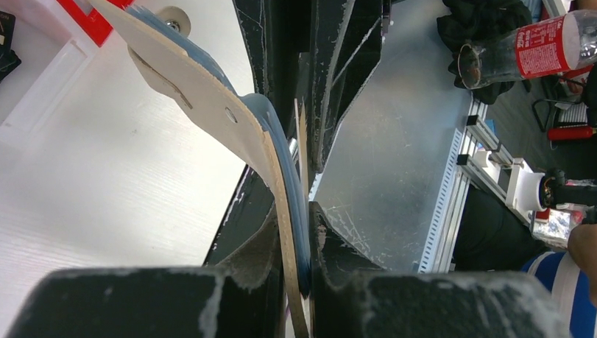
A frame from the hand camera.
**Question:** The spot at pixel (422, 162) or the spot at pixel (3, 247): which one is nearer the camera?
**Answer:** spot at pixel (3, 247)

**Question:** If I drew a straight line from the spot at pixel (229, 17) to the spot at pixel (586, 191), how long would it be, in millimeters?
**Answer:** 920

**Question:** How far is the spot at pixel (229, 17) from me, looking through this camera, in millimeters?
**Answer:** 431

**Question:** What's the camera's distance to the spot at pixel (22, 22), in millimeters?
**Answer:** 307

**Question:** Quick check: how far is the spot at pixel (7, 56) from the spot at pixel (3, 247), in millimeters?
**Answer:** 178

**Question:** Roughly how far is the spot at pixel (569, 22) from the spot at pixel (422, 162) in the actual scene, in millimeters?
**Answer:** 360

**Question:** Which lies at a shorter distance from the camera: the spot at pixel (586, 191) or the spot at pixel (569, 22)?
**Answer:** spot at pixel (569, 22)

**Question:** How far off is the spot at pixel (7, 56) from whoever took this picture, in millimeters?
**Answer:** 293

